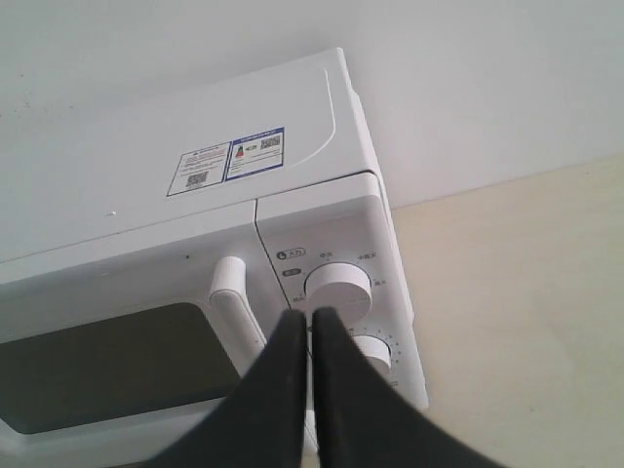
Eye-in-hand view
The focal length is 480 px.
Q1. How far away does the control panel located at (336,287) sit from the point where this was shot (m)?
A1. It's 0.314 meters away.

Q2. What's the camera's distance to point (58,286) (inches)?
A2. Its depth is about 12.8 inches.

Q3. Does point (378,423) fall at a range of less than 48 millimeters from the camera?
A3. Nope.

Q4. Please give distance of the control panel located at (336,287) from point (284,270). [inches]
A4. Just about 1.5 inches.

